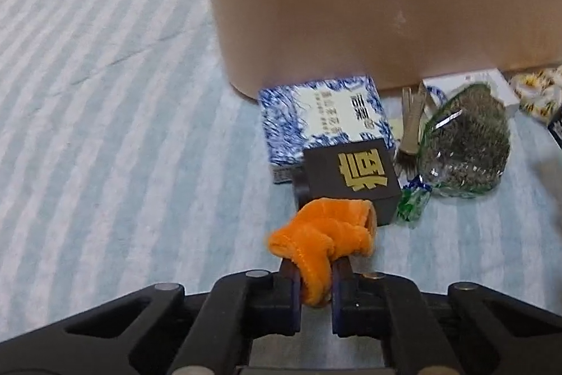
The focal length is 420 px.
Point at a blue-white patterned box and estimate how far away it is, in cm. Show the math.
Pixel: (326, 111)
Endpoints: (266, 137), (383, 110)
Size in the image = sqrt((383 - 266)**2 + (137 - 110)**2) = 120 px
Actual size ~ 6.2 cm
Distance = focal length * actual size / size in the image = 420 * 6.2 / 120 = 21.7 cm
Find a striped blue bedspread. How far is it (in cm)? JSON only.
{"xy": [65, 151], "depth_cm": 20.8}
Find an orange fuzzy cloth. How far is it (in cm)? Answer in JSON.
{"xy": [330, 230], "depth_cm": 13.5}
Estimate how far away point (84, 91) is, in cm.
23.5
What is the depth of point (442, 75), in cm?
24.9
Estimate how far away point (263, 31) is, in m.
0.19
